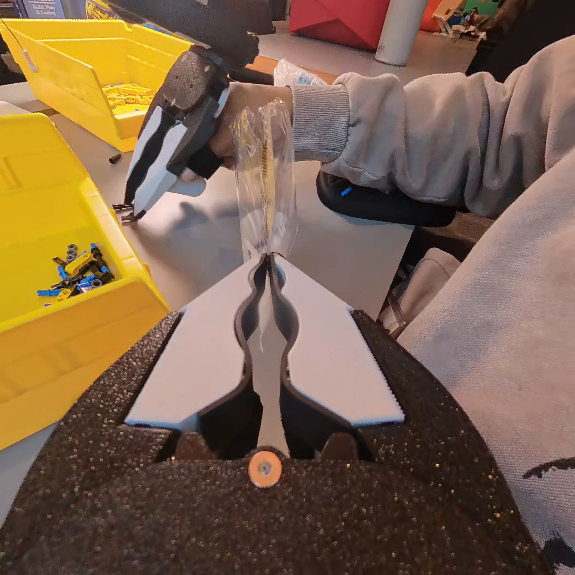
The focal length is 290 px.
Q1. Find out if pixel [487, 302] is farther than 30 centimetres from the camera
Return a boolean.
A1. false

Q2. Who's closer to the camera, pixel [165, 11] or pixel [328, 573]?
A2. pixel [328, 573]

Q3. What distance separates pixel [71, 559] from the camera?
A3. 4.0 centimetres

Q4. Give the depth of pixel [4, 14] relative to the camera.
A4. 130.2 centimetres

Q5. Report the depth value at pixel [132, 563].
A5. 4.0 centimetres

